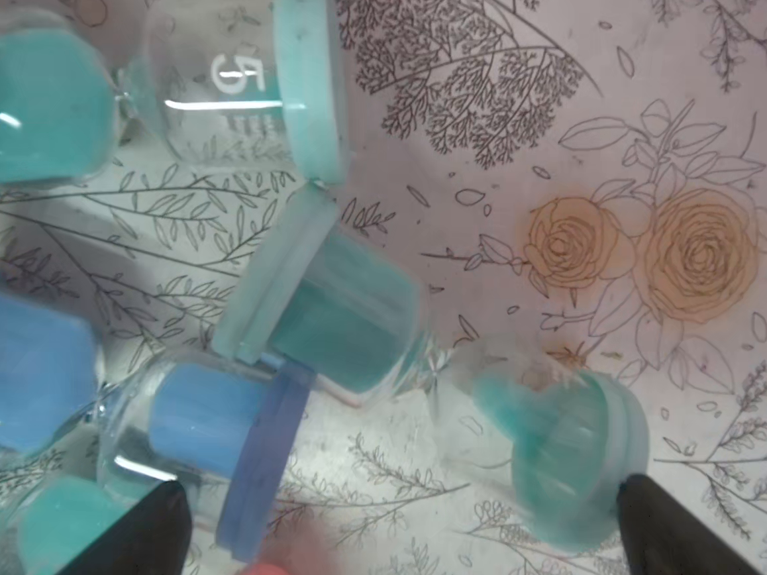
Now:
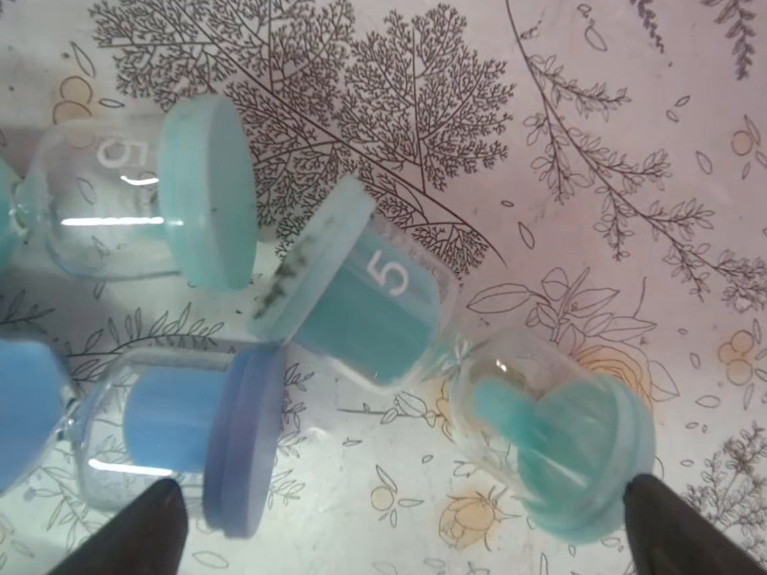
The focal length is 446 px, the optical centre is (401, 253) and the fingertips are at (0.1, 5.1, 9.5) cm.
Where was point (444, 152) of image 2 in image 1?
out of view
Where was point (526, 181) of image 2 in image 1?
out of view
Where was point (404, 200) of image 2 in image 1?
[492, 21]
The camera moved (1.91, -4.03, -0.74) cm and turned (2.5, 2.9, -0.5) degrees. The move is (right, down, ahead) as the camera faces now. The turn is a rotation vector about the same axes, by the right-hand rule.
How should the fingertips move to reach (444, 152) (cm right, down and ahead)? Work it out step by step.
In image 1: out of view, so can't triangulate
Estimated depth ≈ 13.7 cm
Right of the camera ≈ 1.3 cm
Down from the camera ≈ -2.9 cm
From the fingertips = (right, down, depth) − fingertips = (1.3, -2.9, 13.7) − (0.1, 5.1, 9.5) = (1.2, -8.0, 4.2) cm
Between the fingers? no
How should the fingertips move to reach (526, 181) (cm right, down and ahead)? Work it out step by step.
In image 1: out of view, so can't triangulate
Estimated depth ≈ 14.1 cm
Right of the camera ≈ 4.0 cm
Down from the camera ≈ -2.1 cm
From the fingertips = (right, down, depth) − fingertips = (4.0, -2.1, 14.1) − (0.1, 5.1, 9.5) = (3.9, -7.2, 4.6) cm
Between the fingers? no
